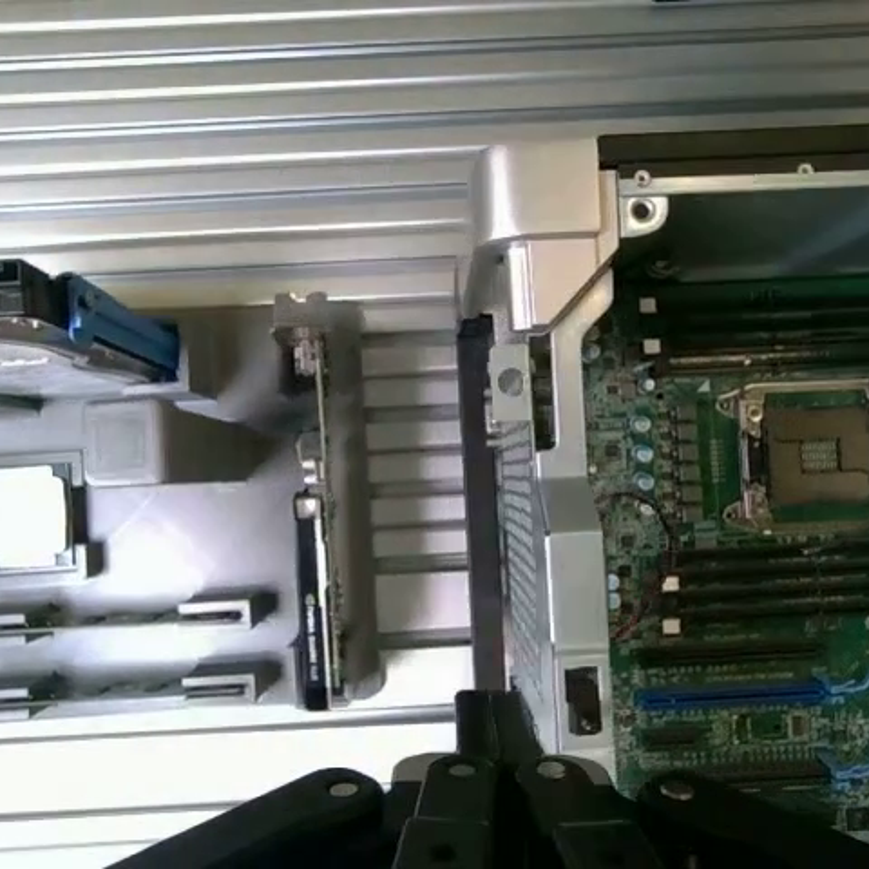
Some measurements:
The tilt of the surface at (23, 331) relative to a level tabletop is 79°.
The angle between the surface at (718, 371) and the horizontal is 8°.
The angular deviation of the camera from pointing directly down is 3°.
